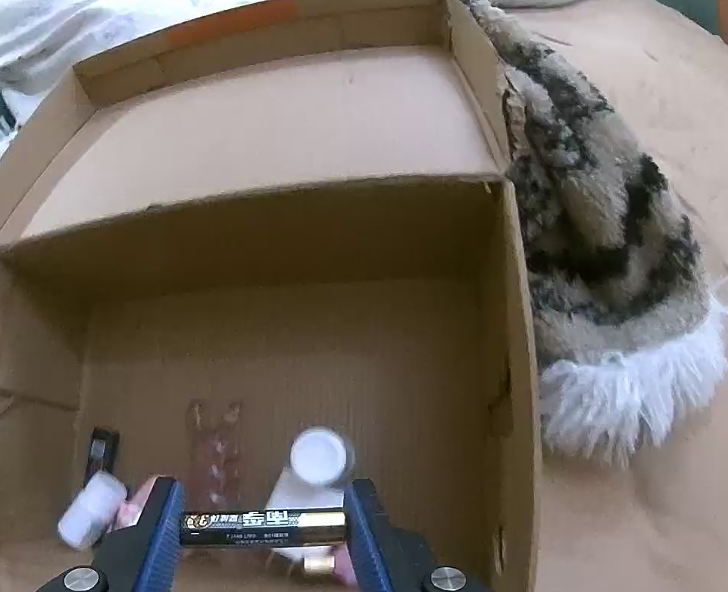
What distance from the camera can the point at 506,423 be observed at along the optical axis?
194mm

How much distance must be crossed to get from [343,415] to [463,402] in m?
0.068

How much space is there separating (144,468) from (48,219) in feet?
0.545

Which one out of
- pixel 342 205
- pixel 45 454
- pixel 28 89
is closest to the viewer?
pixel 342 205

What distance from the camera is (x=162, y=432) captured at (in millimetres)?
264

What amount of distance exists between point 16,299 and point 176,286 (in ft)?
0.346

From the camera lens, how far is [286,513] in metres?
0.107

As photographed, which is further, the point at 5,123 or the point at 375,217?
the point at 5,123

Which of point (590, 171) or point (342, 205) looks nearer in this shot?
point (342, 205)

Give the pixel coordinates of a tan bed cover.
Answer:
[687, 493]

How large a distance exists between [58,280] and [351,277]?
7.40 inches

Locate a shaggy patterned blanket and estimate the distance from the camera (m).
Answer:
(604, 243), 0.263 m

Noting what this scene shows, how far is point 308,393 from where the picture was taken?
0.264 metres

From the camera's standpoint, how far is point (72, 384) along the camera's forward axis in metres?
0.274

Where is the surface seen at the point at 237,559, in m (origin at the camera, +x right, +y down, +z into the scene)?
(-0.067, 0.147, 0.224)

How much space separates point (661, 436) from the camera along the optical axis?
8.36 inches

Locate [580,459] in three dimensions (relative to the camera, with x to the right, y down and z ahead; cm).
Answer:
(13.4, 8.9, 24.6)

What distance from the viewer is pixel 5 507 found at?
19.1 cm

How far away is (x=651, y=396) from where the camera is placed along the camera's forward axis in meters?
0.213
